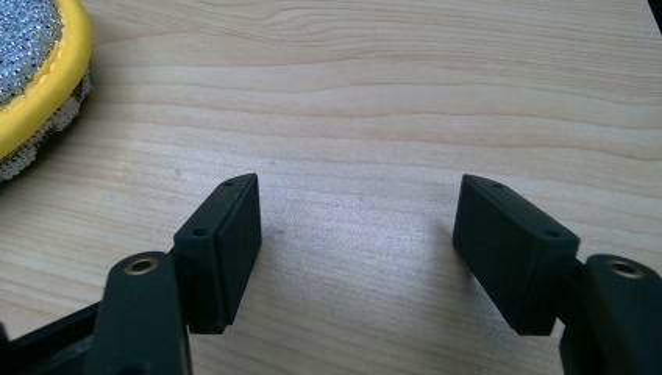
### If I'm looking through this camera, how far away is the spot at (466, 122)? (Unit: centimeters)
13.2 cm

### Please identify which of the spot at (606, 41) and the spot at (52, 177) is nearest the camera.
the spot at (52, 177)

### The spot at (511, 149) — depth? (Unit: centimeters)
12.7 cm

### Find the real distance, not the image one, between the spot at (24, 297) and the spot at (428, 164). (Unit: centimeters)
13.5 cm

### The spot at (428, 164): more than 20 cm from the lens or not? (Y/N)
N

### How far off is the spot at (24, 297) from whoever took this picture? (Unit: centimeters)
10.0 cm

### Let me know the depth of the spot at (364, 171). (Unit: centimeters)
12.1 cm

